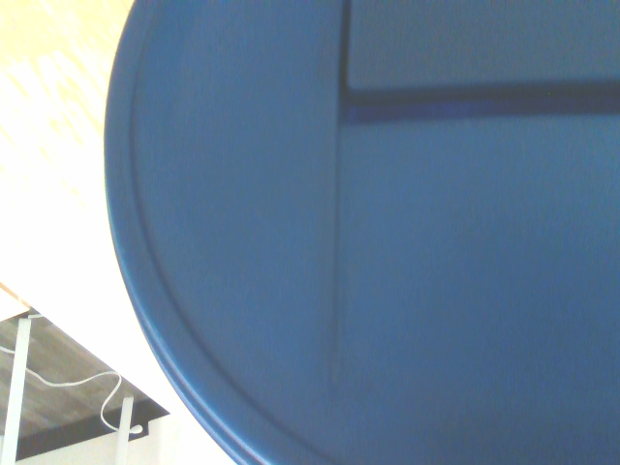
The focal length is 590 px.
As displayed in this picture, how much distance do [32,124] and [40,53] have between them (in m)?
0.050

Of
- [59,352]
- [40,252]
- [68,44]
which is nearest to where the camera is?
[68,44]

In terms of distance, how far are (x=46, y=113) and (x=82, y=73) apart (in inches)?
1.39

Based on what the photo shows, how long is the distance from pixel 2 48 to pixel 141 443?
2.203m

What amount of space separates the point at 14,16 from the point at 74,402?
229.6cm

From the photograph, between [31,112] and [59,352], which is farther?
[59,352]

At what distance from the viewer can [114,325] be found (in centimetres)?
51.8

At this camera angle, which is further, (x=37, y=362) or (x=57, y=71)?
(x=37, y=362)

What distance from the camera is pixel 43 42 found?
12.14 inches

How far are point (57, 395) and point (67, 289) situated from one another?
79.58 inches

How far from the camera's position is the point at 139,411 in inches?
91.14

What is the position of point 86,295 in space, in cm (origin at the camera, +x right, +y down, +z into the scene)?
(-18.1, 5.0, 48.0)

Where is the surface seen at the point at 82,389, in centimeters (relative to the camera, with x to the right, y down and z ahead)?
(-86.3, 59.4, 225.5)

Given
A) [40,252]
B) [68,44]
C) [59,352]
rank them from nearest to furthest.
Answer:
[68,44], [40,252], [59,352]

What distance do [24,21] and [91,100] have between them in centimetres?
5.5

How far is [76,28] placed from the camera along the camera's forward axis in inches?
12.07

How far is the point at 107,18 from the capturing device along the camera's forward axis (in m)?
0.306

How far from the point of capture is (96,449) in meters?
2.401

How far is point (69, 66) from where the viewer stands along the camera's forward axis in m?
0.322

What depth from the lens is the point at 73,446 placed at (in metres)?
2.430

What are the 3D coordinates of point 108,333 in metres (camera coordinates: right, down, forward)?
(-0.179, 0.089, 0.525)

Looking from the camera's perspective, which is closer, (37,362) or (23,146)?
(23,146)

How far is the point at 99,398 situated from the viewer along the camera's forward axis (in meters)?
2.336
